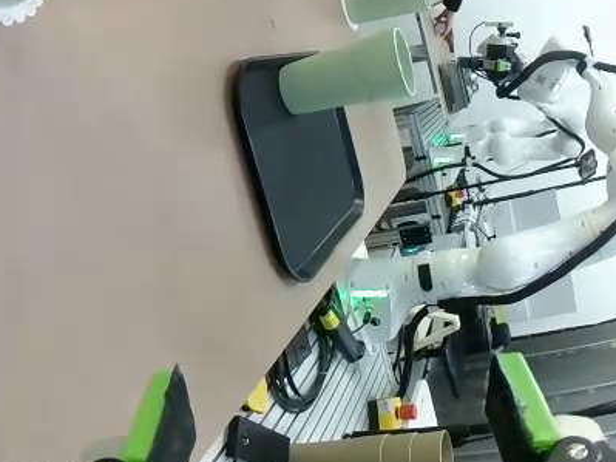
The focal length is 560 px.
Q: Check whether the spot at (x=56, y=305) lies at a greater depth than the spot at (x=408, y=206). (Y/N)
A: N
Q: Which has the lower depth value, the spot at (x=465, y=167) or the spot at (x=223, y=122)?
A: the spot at (x=223, y=122)
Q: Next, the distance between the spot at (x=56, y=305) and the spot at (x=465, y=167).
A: about 2.73 m
